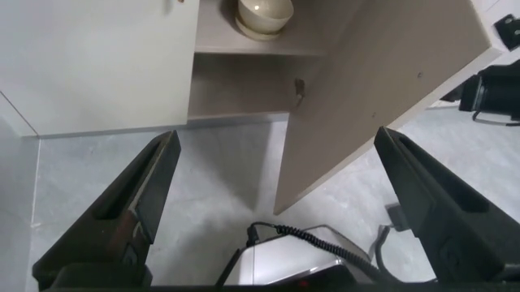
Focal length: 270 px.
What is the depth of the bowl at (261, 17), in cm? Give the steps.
True span ≈ 12.8 cm
Edges: (240, 17), (291, 17)
Apparent span = 291 - 240 = 51 px
Depth = focal length × true span / apparent span = 270 × 12.8 / 51 = 67.8 cm
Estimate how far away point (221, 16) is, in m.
0.70
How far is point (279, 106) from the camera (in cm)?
98.0
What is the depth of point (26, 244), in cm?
67.7
